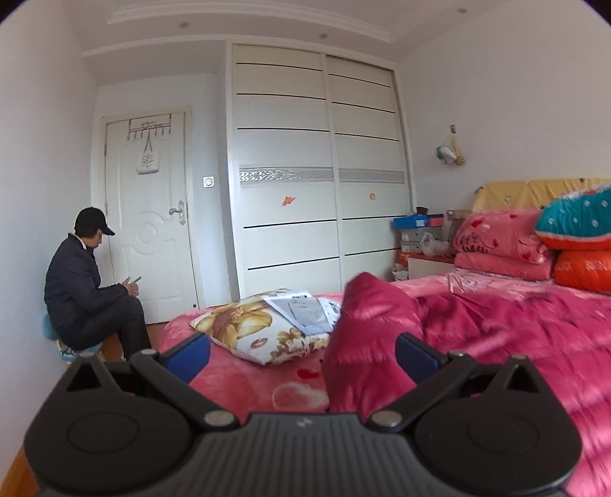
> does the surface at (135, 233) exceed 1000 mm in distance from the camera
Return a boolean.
True
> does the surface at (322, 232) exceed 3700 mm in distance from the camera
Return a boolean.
False
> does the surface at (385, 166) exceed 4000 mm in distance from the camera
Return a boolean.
False
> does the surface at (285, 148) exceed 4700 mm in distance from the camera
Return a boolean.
False
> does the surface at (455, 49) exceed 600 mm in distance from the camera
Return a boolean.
True
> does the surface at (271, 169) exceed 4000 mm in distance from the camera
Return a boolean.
False
